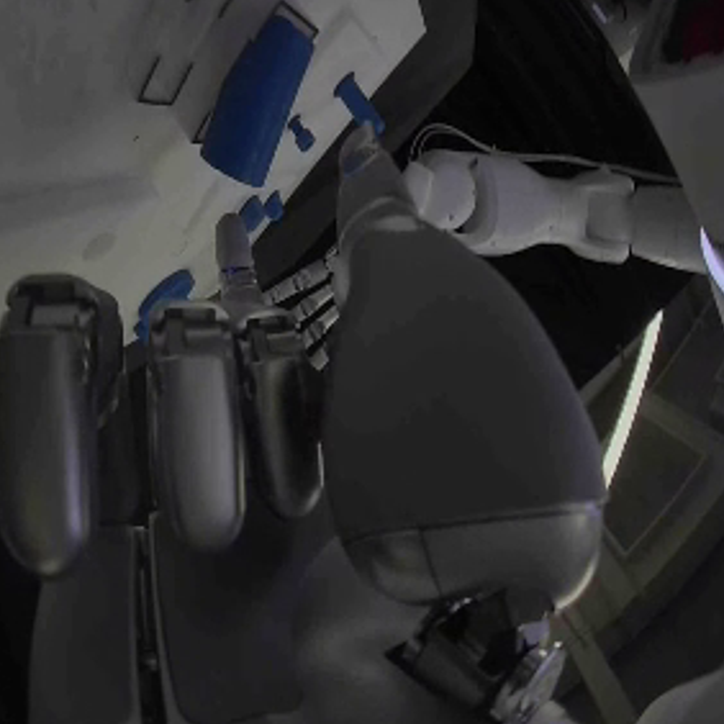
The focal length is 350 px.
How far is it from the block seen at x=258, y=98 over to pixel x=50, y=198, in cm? About 10.2 centimetres.
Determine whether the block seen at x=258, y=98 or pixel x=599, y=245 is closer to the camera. The block seen at x=258, y=98.
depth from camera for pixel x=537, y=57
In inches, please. About 36.7 inches.
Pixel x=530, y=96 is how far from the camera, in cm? About 100.2 centimetres.
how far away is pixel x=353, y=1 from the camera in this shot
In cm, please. About 15.7 centimetres.
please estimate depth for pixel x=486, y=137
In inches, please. About 43.8 inches.
